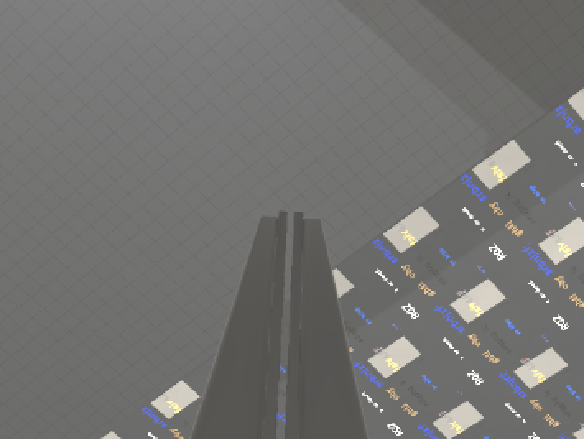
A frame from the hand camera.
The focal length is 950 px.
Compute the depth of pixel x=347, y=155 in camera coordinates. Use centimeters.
42.9
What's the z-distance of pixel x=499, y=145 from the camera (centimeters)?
42.3
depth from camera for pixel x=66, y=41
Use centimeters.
41.0
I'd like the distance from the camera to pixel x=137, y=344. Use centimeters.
48.5
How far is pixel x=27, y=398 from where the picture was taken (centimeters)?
50.6
